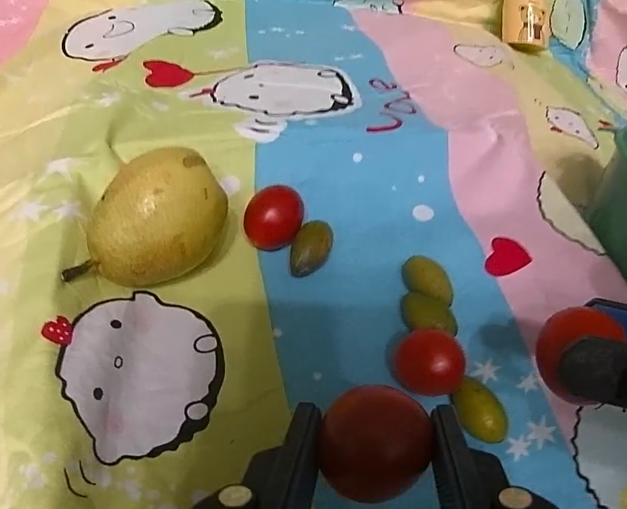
Q: What is the true 3D distance from the dark red tomato at (376, 453) to the striped cartoon bedsheet at (33, 377) in centimeters? Roughly is fine.
A: 12
Q: Which is the more faraway one, the dark red tomato at (376, 453) or the striped cartoon bedsheet at (33, 377)?
A: striped cartoon bedsheet
Q: i need the depth for the yellow bottle at (526, 6)
I need it in centimeters. Roughly is fine.
A: 47
